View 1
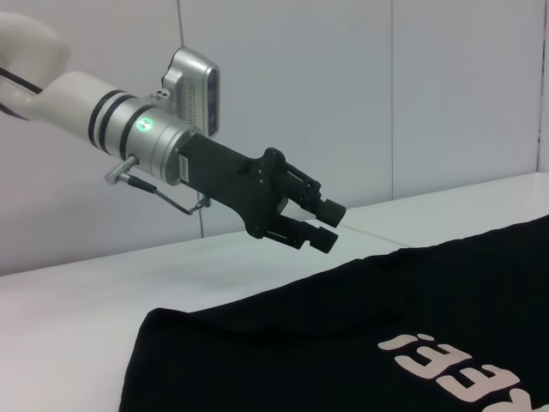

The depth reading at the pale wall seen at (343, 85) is 36.0 inches.
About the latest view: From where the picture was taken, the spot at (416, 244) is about 28.5 inches away.
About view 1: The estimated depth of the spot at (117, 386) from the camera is 16.4 inches.
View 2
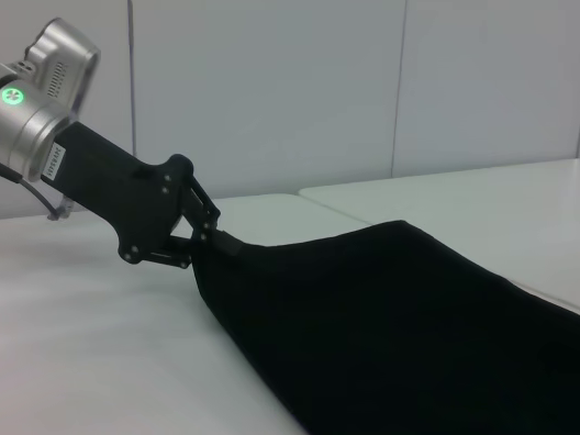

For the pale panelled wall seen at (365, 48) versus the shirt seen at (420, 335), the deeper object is the pale panelled wall.
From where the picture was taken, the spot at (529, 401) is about 15.3 inches away.
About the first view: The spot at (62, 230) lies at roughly 29.3 inches from the camera.
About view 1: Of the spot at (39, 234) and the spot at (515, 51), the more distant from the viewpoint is the spot at (515, 51).
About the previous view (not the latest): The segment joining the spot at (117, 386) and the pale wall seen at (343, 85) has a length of 25.9 inches.
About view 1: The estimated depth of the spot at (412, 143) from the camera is 40.1 inches.
